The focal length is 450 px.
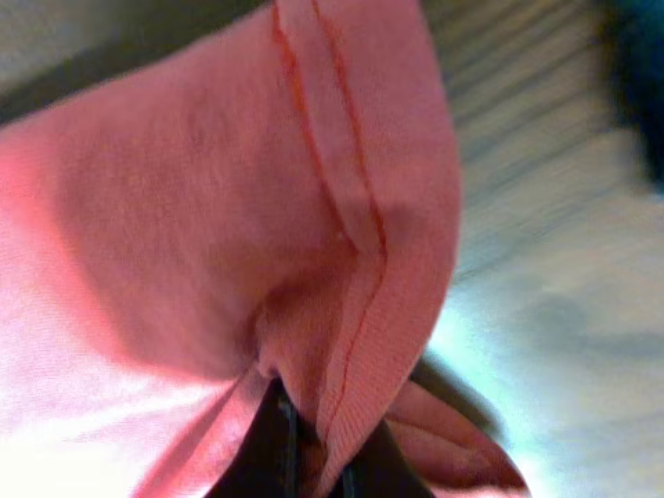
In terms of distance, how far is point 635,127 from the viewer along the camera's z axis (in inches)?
3.85

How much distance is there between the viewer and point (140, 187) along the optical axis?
0.090 m

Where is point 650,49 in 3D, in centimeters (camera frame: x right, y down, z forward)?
(5.6, -3.5, 7.9)

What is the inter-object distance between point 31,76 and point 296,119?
2.08 inches

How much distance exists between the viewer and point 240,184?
0.091m

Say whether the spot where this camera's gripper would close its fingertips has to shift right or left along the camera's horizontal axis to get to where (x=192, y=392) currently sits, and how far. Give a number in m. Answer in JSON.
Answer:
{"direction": "left", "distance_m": 0.030}

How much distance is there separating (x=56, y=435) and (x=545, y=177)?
0.448 feet

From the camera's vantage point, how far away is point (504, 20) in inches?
3.47

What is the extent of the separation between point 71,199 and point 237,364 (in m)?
0.051

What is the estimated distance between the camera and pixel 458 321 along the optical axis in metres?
0.115

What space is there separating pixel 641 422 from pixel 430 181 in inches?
4.05

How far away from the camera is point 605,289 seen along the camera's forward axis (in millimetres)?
114

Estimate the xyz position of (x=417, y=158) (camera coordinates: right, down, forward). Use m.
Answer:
(0.017, -0.019, 0.093)

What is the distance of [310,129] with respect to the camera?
8.8 cm

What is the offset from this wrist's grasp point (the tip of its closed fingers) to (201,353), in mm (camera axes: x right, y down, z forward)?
(-27, -10, 8)

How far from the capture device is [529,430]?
13.1 centimetres

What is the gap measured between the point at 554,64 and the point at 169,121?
0.078 m

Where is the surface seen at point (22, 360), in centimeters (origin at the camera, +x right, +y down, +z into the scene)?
(-7.4, 2.7, 10.4)

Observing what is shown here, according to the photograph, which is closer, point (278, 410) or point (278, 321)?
point (278, 410)

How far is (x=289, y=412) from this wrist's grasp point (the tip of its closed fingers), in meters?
0.020

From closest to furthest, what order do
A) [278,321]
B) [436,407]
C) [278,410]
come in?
[278,410] → [278,321] → [436,407]

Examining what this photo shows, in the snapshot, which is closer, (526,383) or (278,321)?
(278,321)

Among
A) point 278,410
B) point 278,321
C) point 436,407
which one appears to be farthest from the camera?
point 436,407

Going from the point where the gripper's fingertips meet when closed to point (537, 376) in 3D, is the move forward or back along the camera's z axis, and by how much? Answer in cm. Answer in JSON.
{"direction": "forward", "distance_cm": 2.9}

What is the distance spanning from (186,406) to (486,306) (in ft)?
0.258

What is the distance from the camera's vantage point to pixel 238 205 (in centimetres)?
9.2
